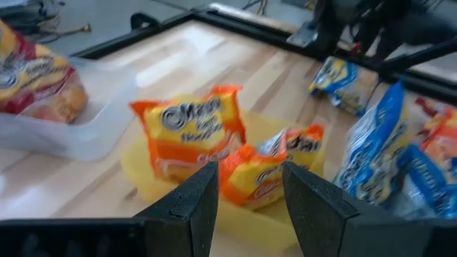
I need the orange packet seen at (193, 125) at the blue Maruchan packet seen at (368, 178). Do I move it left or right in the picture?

Right

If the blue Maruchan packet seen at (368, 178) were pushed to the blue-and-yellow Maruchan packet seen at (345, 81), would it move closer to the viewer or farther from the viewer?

Farther

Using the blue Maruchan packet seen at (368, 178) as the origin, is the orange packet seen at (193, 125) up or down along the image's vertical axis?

Up

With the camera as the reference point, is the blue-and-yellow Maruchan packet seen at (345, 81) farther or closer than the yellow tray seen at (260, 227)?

Farther

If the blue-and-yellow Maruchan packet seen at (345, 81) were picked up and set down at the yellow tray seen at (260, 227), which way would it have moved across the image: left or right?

Left

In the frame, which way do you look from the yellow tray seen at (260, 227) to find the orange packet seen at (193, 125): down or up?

Up

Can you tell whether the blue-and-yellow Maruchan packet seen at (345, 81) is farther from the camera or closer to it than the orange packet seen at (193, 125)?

Farther

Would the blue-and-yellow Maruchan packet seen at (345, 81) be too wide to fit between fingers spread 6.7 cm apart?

Yes

